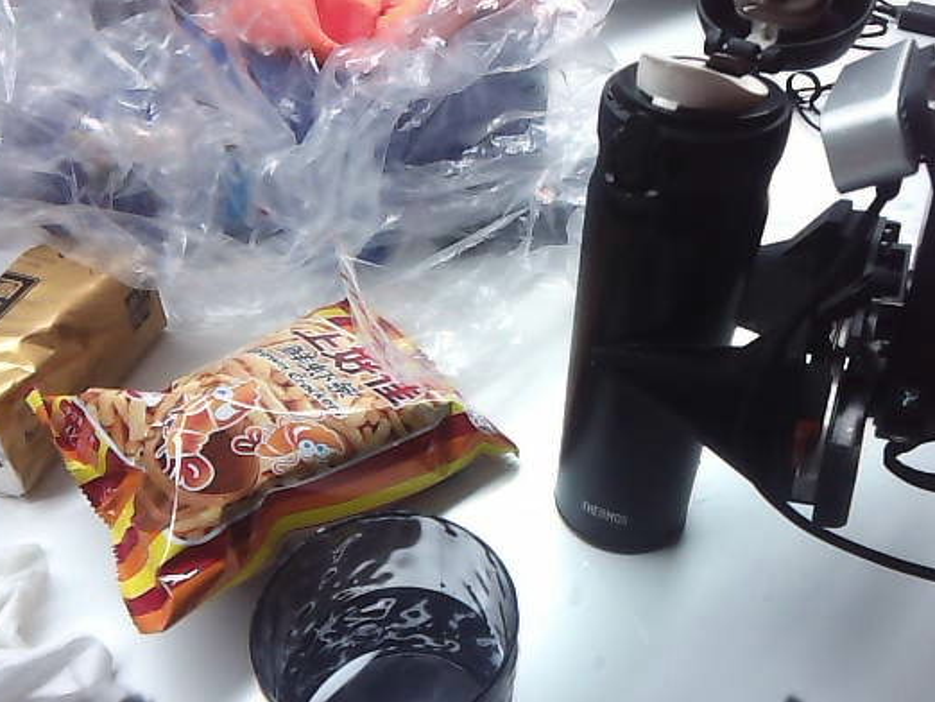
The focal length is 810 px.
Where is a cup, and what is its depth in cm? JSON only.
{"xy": [382, 638], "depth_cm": 29.2}
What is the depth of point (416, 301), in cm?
49.2
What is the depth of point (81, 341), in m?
0.399
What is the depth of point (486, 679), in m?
0.290
